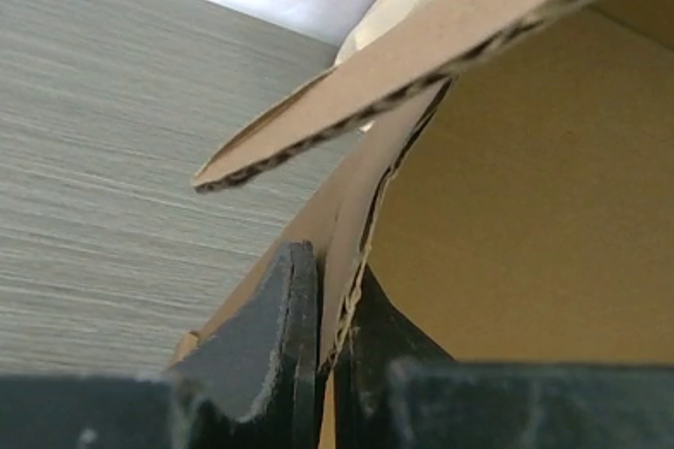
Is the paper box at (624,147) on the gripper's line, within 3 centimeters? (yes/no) no
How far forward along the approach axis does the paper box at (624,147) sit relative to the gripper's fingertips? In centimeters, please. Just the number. 3.5
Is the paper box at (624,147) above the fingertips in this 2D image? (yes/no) yes
